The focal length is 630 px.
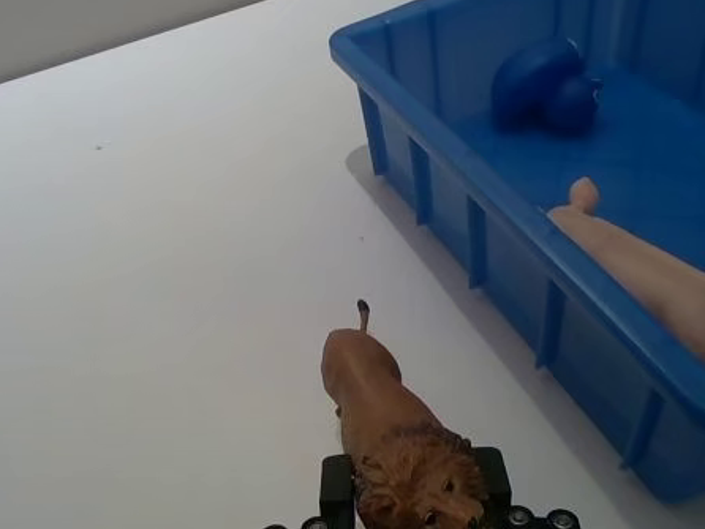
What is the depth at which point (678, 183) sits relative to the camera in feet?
0.897

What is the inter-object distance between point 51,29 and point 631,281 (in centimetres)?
45.3

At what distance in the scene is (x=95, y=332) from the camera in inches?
10.27

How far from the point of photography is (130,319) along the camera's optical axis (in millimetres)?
263

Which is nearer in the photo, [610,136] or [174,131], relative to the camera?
[610,136]

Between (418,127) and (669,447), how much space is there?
0.412 ft

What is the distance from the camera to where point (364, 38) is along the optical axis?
275 millimetres

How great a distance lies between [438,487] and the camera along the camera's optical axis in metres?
0.151

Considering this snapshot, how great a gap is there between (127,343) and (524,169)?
19.0cm

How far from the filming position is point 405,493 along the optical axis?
0.493ft

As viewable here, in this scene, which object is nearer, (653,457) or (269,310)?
(653,457)

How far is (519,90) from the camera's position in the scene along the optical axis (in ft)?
0.970

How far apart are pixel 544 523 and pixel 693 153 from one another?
215 millimetres

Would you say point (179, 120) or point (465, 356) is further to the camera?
point (179, 120)

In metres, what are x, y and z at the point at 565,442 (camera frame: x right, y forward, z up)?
(0.069, 0.200, -0.058)

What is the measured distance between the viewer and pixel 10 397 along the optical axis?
243 millimetres

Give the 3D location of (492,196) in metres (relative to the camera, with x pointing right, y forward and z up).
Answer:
(0.041, 0.181, 0.020)

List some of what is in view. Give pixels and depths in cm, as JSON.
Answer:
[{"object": "blue toy", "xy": [544, 84], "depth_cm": 29.2}, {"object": "pig", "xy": [661, 285], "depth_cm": 17.4}, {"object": "box", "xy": [505, 261], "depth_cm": 21.5}, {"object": "lion", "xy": [400, 441], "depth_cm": 15.8}]
